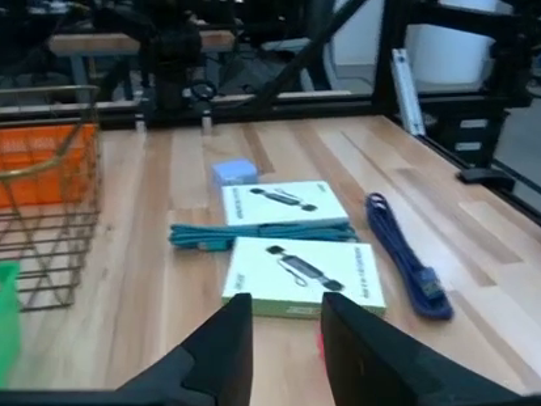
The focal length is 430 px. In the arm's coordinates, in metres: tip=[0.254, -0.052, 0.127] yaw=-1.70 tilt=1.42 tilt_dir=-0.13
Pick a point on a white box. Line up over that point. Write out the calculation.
White box: at (286, 271)
Where the gripper would land: below the image
Gap right in the image ≈ 0.015 m
Gap up in the image ≈ 0.190 m
Image right, in the arm's axes = (cos(yaw), sin(yaw)) = (cos(-1.70), sin(-1.70)) = (-0.129, -0.992)
Image up, in the arm's axes = (-sin(yaw), cos(yaw)) = (0.992, -0.129)
Move = gap right × image right + gap up × image up = 0.015 × (-0.129, -0.992) + 0.190 × (0.992, -0.129) = (0.187, -0.039) m
Goal = tip + move = (0.254, -0.052) + (0.187, -0.039) = (0.441, -0.091) m
Distance to move = √(0.187² + (-0.039)²) = 0.191 m
Already lined up (within 0.02 m)? 0.191 ≥ 0.02, so no
